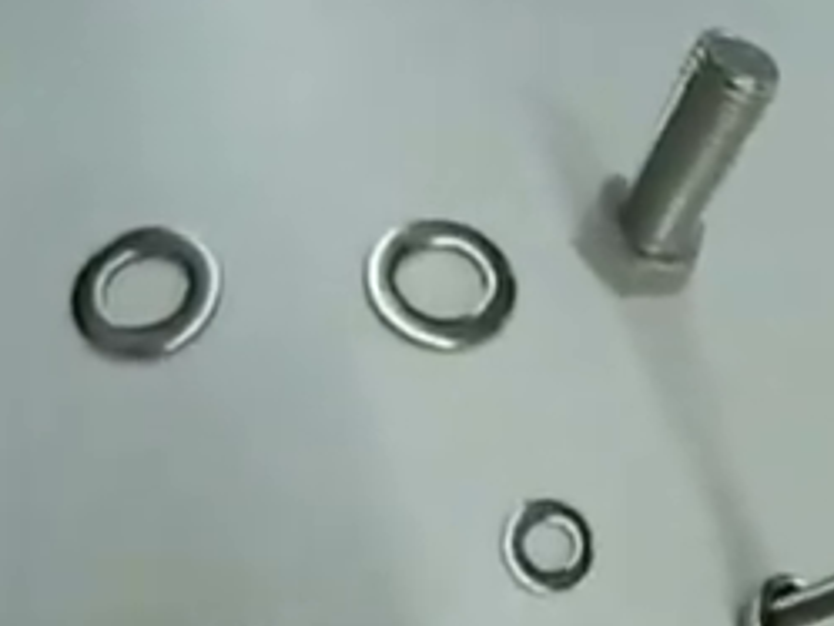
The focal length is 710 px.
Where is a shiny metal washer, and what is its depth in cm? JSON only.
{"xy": [413, 239], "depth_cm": 17.0}
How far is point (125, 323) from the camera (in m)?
0.16
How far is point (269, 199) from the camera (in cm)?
17.7
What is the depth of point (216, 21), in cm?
21.4
